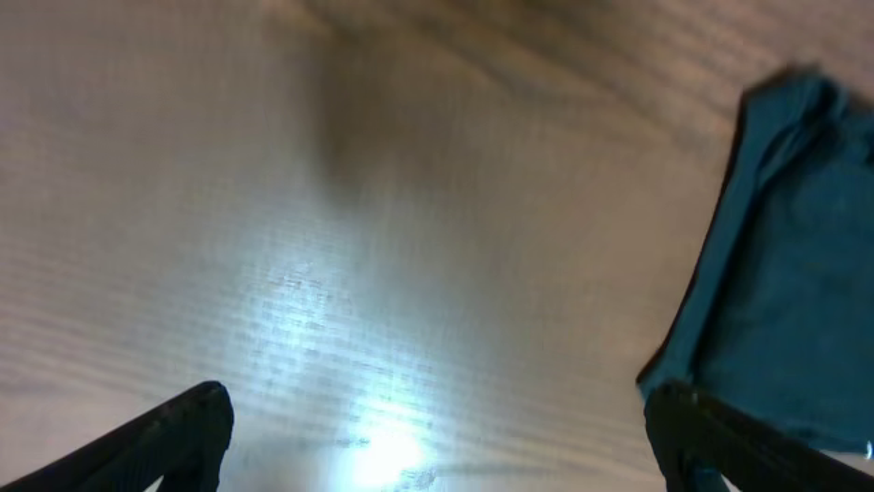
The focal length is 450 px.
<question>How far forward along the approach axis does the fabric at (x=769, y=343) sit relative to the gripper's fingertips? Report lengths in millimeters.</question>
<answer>125</answer>
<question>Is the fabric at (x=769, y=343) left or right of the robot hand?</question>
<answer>right</answer>
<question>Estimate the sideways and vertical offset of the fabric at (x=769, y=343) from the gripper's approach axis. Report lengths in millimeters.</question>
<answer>right: 183 / down: 83</answer>
